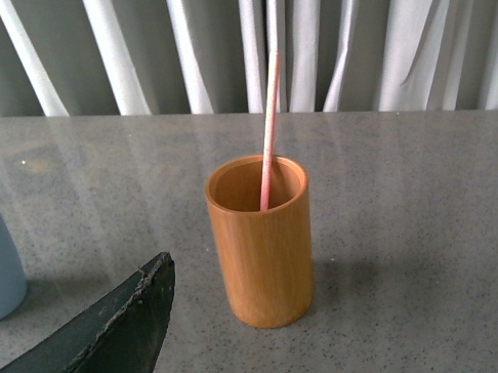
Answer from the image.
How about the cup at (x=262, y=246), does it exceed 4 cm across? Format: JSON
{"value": true}
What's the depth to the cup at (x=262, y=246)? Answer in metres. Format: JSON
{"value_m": 0.301}
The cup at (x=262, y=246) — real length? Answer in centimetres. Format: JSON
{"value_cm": 14.8}
